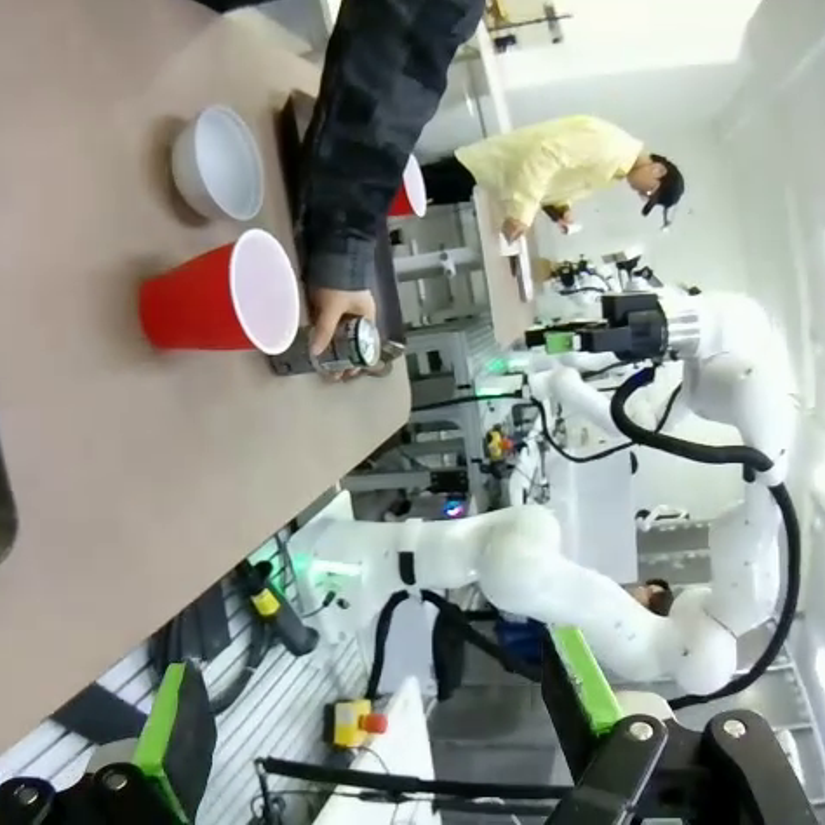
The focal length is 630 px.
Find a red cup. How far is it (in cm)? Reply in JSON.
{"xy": [232, 298], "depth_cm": 49.8}
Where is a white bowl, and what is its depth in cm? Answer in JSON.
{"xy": [216, 159], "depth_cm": 60.9}
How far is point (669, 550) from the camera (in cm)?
354.5
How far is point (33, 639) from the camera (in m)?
0.411
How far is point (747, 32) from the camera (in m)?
3.155
